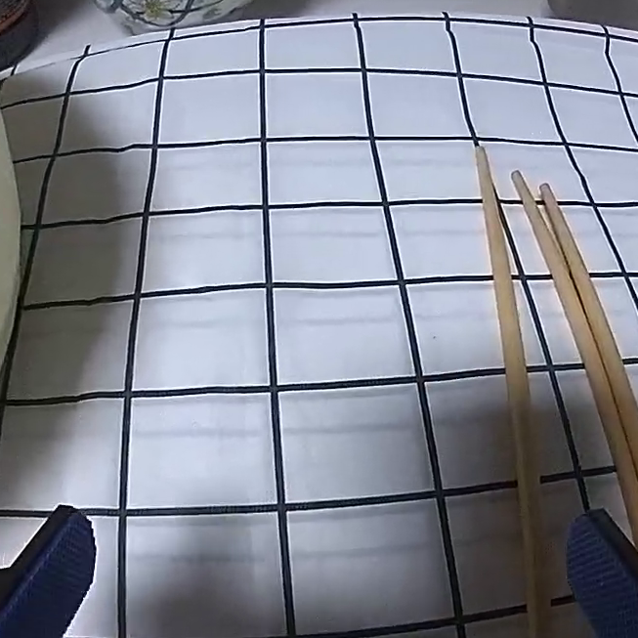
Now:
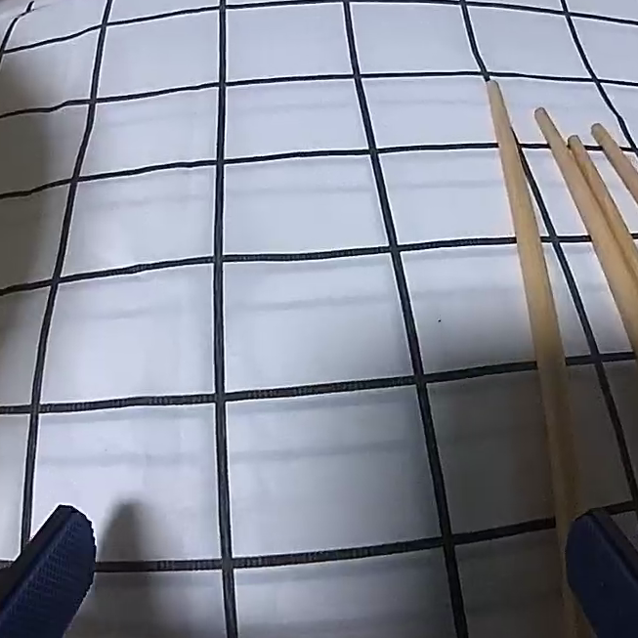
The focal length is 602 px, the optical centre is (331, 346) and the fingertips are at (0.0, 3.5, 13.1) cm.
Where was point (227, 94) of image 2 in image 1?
[267, 148]
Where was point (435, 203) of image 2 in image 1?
[432, 247]
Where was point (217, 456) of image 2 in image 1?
[272, 431]
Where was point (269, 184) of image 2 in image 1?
[304, 227]
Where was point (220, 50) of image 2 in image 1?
[261, 110]
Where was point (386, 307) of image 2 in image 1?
[394, 326]
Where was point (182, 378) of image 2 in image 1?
[245, 374]
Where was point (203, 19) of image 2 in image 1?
[246, 80]
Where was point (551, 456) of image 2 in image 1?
[515, 437]
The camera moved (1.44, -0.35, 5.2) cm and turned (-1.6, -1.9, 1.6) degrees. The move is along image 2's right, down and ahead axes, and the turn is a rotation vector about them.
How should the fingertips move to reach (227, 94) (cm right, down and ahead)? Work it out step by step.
In image 1: (267, 148)
Lens distortion: too large to triangulate
Depth by eye ~ 19.2 cm
Right of the camera ~ -3.6 cm
Down from the camera ~ -8.7 cm
From the fingertips = (right, down, depth) - fingertips = (-3.6, -8.7, 19.2) - (0.0, 3.5, 13.1) = (-3.6, -12.2, 6.1) cm
Between the fingers? no
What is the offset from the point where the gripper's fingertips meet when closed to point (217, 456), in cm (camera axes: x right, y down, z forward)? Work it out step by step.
In image 1: (272, 431)
Lens distortion: small
With the camera's turn undone = (272, 431) rotated by (1.6, 1.9, -1.6) degrees = (294, 415)
Shift in x = 294 - 217 = 77 px
Pixels from centre = 294 - 331 = -37 px
Depth = (focal length * move right - pixels from centre * move ahead) / shift = (602 * 1.44 - (-37) * 5.2) / 77 = (866.88 - (-192.4)) / 77 = 1059.28 / 77 = 13.8 cm
Right of the camera = (x - centre x) * depth / focal length = (217 - 331) * 13.8 / 602 = -2.6 cm
Down from the camera = (y - centre y) * depth / focal length = (456 - 346) * 13.8 / 602 = 2.5 cm
From the fingertips = (right, down, depth) - fingertips = (-2.6, 2.5, 13.8) - (0.0, 3.5, 13.1) = (-2.6, -1.0, 0.7) cm
Between the fingers? maybe
